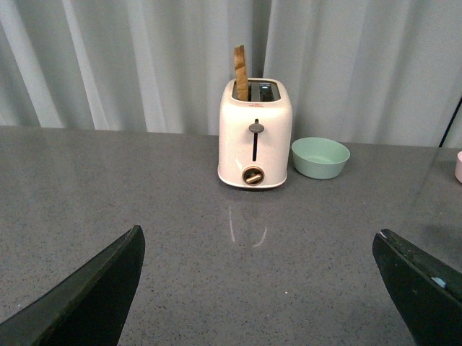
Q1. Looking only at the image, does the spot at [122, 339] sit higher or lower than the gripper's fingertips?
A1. Lower.

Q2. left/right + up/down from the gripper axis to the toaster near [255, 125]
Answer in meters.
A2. Right 0.032 m, down 0.090 m.

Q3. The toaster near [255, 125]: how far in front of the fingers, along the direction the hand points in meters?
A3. Around 0.364 m.

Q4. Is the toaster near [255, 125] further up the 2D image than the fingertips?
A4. Yes.

